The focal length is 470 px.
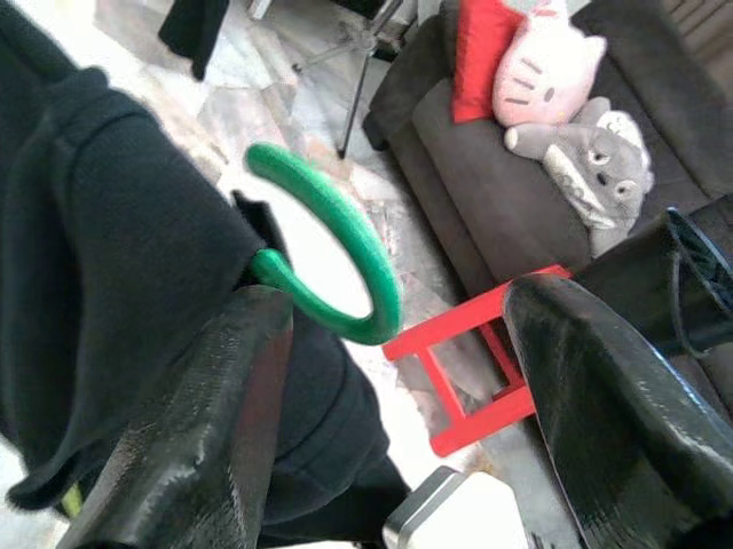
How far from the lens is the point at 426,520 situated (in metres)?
0.181

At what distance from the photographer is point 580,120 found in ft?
4.184

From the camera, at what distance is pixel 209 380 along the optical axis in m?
0.063

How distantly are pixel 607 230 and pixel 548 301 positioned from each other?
50.90 inches

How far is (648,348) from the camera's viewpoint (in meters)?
0.068

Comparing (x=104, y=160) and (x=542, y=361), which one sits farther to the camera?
(x=104, y=160)

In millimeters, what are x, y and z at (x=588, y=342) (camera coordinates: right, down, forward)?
(33, 11, 70)

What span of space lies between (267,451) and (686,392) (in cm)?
6.3

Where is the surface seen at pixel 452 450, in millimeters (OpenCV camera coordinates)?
(194, 421, 1089)

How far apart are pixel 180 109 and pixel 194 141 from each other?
9.3 centimetres

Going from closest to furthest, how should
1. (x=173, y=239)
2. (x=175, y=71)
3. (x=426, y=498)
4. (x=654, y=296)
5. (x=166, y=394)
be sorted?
(x=166, y=394)
(x=173, y=239)
(x=426, y=498)
(x=654, y=296)
(x=175, y=71)

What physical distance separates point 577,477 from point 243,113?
128.6 cm

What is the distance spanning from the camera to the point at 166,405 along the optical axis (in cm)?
6.0

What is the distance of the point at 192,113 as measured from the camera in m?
1.113

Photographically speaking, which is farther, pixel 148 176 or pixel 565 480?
pixel 148 176

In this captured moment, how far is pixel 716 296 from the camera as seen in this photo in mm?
800

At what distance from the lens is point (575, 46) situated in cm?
116.5

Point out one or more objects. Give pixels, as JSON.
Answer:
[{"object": "green hanger hook", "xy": [360, 243]}]
